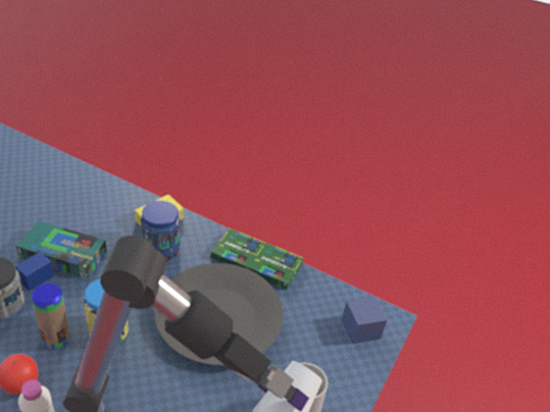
Relative to the camera, the can @ (51, 315) sits at a depth of 1.04 m.
Comparing the spot at (0, 265) and the box @ (257, 258), the more distant object is the box @ (257, 258).
In camera coordinates, the spot at (160, 217) has a depth of 1.25 m.
The camera's distance to the spot at (68, 183) is greater than its distance to the cube @ (363, 320) by 0.31 m.
The spot at (258, 256) appears at a camera distance of 1.33 m.
Of the spot at (297, 319) and the spot at (307, 400), the camera is farther from the spot at (297, 319).
